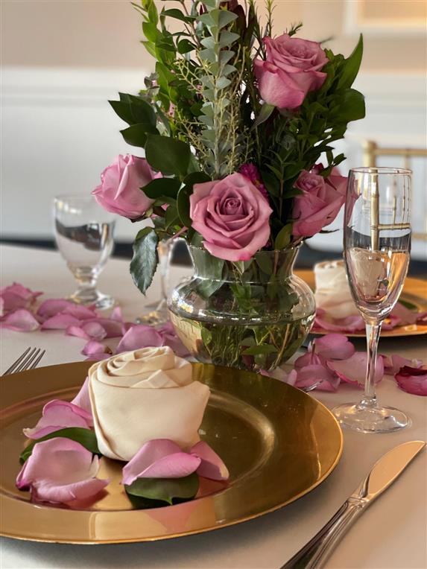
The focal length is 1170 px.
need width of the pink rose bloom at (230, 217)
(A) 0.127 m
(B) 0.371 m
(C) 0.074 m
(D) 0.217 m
C

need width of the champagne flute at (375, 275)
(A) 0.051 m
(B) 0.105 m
A

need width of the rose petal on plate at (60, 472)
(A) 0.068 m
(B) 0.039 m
A

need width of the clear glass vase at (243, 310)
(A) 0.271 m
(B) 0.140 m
B

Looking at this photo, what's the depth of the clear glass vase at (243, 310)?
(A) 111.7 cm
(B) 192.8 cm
A

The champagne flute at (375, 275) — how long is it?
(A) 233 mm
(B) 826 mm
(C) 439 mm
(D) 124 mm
A

